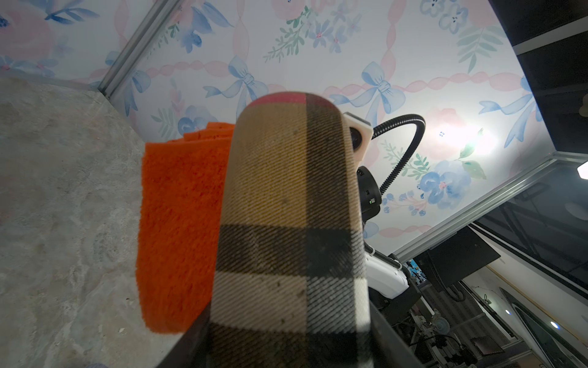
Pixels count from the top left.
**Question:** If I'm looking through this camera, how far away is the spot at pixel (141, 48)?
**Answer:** Approx. 63.3 cm.

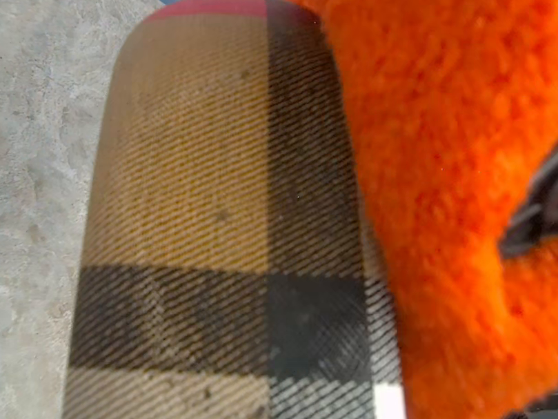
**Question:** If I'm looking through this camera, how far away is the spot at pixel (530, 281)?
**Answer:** Approx. 8.3 cm.

